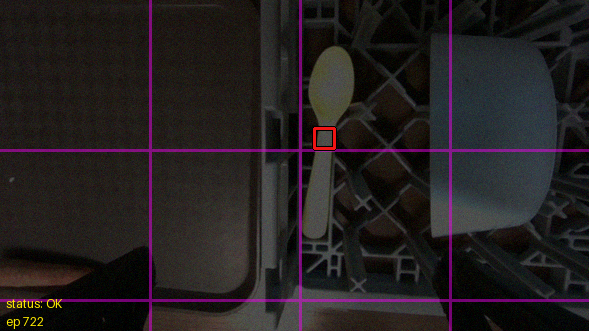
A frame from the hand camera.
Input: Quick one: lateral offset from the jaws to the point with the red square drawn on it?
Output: right: 0.024 meters
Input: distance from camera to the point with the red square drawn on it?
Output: 0.232 meters
